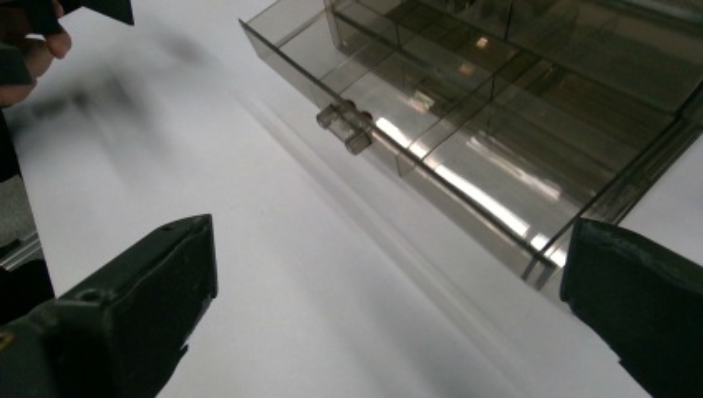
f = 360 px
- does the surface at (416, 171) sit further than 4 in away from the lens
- Yes.
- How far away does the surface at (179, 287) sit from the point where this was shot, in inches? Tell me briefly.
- Maybe 3 in.
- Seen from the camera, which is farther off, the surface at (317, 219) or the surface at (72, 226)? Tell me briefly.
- The surface at (72, 226) is deeper.
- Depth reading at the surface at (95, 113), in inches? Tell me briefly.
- Depth: 13 in.
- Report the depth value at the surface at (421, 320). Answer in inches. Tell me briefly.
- The surface at (421, 320) sits about 7 in away.
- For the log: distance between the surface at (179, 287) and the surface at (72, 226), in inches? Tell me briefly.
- Somewhere around 10 in.
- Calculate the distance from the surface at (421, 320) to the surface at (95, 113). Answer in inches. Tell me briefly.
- About 13 in.
